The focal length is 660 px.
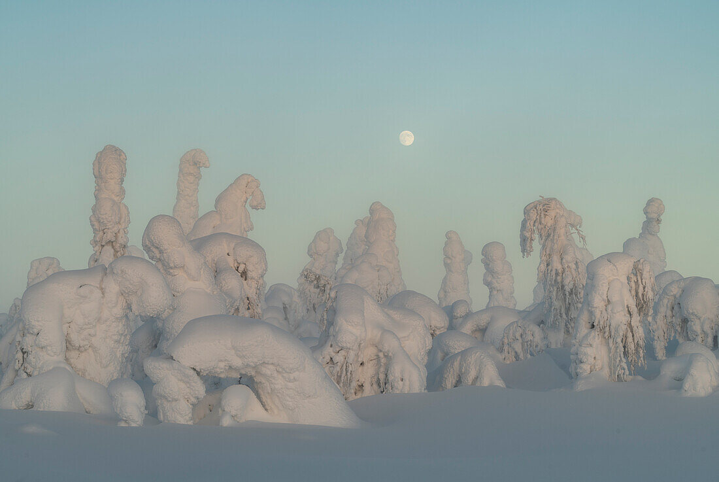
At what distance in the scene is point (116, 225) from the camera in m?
18.4

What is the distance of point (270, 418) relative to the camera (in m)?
7.91

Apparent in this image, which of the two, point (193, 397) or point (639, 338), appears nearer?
point (193, 397)

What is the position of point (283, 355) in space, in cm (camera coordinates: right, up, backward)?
(-90, -136, -780)

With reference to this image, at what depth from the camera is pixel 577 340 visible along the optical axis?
11.9 meters

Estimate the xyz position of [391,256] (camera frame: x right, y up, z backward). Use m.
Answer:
(1.46, -0.68, -29.69)

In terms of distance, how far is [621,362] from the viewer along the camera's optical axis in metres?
11.7

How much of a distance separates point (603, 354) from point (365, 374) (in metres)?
4.28

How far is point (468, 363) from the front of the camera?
41.8ft

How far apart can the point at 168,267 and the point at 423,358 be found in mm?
5029

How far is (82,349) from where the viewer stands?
1027cm

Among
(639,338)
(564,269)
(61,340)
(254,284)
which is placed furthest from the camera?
(564,269)

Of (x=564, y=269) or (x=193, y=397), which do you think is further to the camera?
(x=564, y=269)

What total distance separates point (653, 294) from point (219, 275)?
8.38 m

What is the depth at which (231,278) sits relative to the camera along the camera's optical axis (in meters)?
13.4

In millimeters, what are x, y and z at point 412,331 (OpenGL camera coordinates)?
(1000, -1713, -12508)

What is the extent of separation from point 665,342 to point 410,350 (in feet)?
21.5

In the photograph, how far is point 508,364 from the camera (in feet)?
51.8

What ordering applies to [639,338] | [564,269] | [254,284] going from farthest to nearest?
[564,269], [254,284], [639,338]

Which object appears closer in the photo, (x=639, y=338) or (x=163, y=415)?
(x=163, y=415)

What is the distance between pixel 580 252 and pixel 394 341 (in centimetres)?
2337

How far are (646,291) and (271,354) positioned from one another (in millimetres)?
7528

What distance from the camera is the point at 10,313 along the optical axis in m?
21.1
